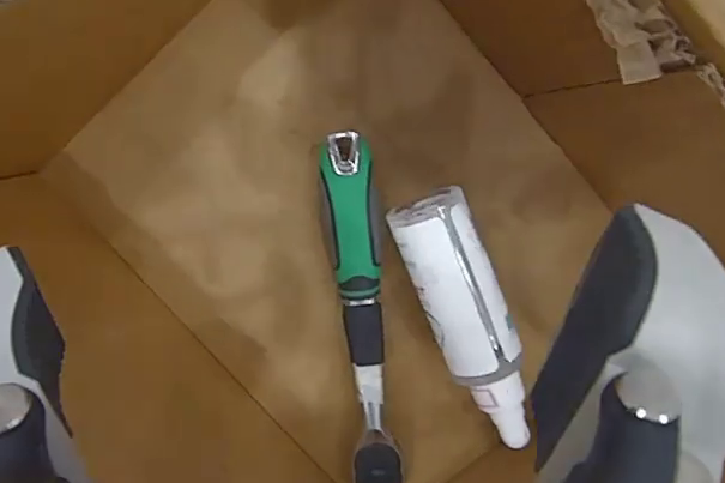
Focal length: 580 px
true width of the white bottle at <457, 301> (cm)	4
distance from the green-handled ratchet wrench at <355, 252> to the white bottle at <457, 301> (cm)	5
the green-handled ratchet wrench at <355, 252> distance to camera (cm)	29
